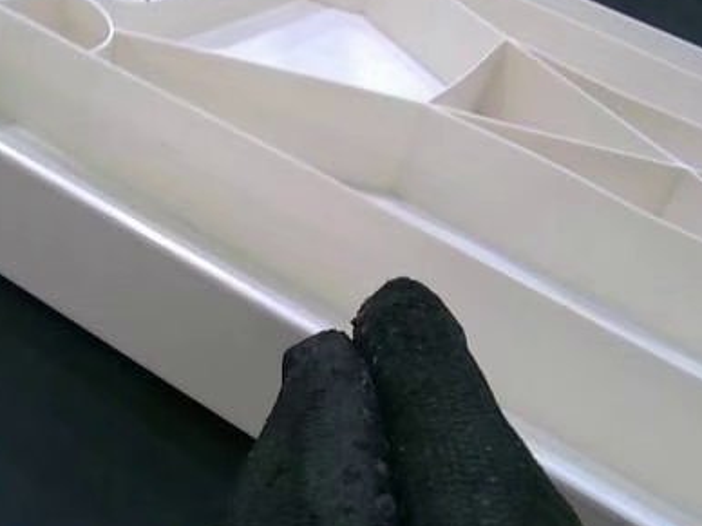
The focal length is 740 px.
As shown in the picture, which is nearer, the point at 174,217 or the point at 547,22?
the point at 174,217

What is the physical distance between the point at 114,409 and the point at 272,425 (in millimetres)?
78

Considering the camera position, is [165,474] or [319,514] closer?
[319,514]

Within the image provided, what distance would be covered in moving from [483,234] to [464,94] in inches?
2.50

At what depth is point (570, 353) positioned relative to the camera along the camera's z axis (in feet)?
0.506

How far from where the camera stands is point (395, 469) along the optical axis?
0.208 feet

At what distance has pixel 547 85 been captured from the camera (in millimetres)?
267

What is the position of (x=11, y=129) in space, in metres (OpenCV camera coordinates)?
(-0.091, -0.036, 0.194)

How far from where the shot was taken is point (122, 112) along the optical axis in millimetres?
179

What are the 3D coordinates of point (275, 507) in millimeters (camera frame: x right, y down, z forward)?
(-6, 20, 60)

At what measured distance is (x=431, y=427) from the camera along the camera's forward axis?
65 mm

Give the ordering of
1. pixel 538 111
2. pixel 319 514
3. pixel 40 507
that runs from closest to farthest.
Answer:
pixel 319 514, pixel 40 507, pixel 538 111

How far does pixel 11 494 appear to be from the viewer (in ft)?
0.396

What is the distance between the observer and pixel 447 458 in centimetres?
6.1

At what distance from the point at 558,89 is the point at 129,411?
19.1cm

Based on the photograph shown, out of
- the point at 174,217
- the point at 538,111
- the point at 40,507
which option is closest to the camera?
the point at 40,507

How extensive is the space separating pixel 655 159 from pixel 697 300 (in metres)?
0.047

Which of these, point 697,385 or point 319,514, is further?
point 697,385

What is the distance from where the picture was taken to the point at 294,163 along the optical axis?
16.4cm

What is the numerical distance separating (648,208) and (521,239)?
0.138ft

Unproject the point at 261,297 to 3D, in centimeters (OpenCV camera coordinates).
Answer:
(-1.5, 0.6, 12.3)

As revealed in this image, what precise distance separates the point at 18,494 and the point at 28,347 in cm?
3.3

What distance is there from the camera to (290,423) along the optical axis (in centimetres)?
6.9
